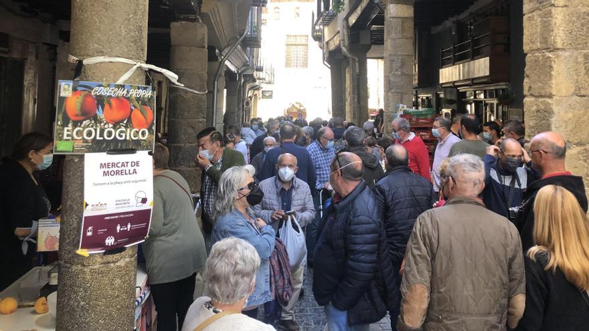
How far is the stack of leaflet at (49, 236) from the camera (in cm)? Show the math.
Opposite edges: (49, 218), (47, 252)
Physical size ~ 24.4 cm
Apparent size = sqrt((49 - 47)**2 + (252 - 218)**2) = 34 px
Focal length ~ 500 px
Depth = focal length * physical size / apparent size = 500 * 24.4 / 34 = 358.8 cm
